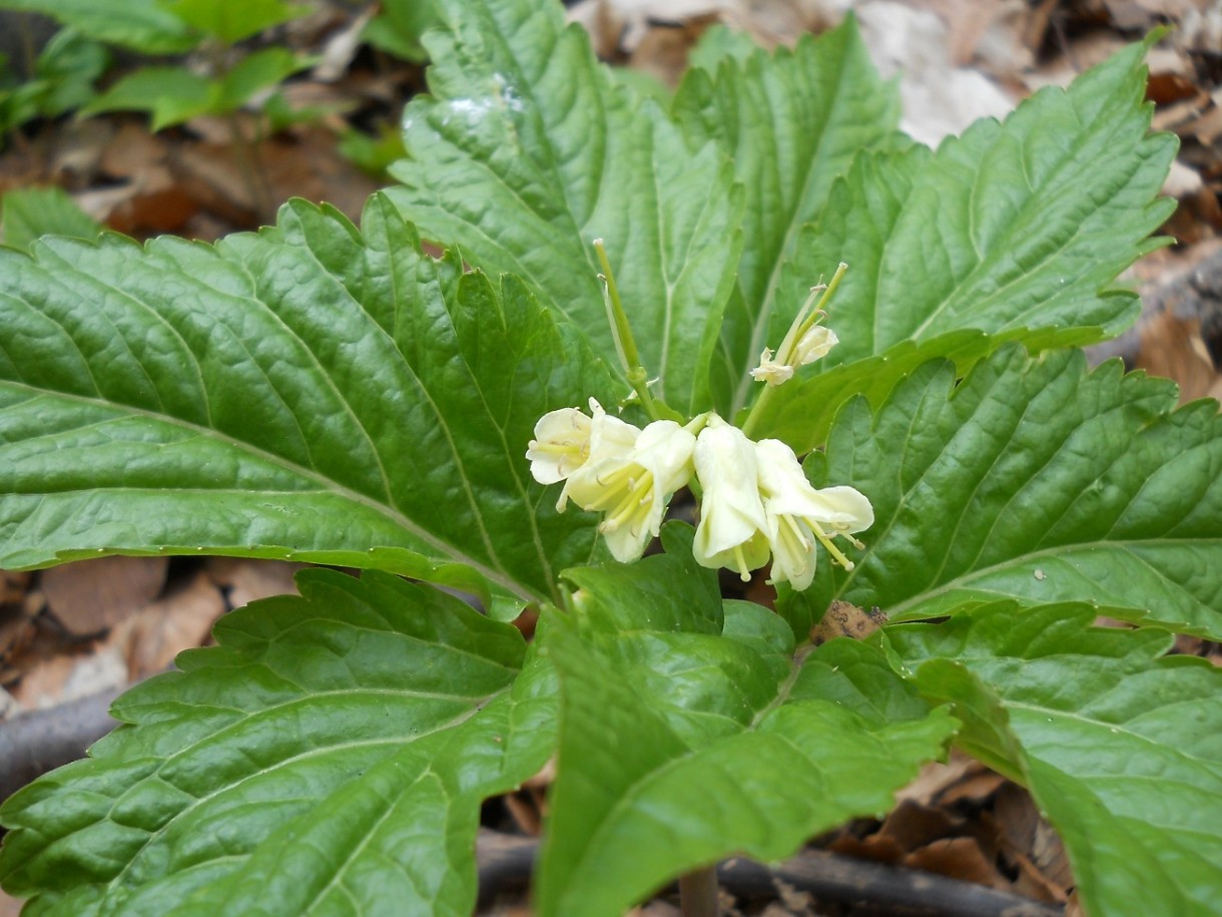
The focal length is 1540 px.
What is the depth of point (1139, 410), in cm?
17.5
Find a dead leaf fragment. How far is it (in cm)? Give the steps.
Pixel: (101, 590)
Edges: (46, 603), (164, 575)
Span in the image = √((164 - 46)² + (603 - 575)²) = 121 px
True span ≈ 2.0 cm
Depth = focal length × true span / span in the image = 1540 × 2.0 / 121 = 25.5 cm
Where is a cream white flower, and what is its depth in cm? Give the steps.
Pixel: (728, 501)
Edges: (718, 417), (743, 581)
Span in the image = √((743 - 718)² + (581 - 417)²) = 166 px
True span ≈ 1.7 cm
Depth = focal length × true span / span in the image = 1540 × 1.7 / 166 = 15.8 cm
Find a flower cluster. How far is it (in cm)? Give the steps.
Pixel: (725, 474)
Edges: (532, 443), (861, 545)
Span in the image = √((861 - 532)² + (545 - 443)²) = 344 px
True span ≈ 3.7 cm
Depth = focal length × true span / span in the image = 1540 × 3.7 / 344 = 16.6 cm
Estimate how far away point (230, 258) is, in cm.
18.2
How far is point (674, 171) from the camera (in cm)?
21.3
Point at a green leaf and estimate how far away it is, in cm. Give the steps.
Pixel: (984, 237)
Edges: (756, 427), (1171, 137)
Span in the image = √((1171 - 756)² + (427 - 137)²) = 506 px
True span ≈ 6.6 cm
Depth = focal length × true span / span in the image = 1540 × 6.6 / 506 = 20.1 cm
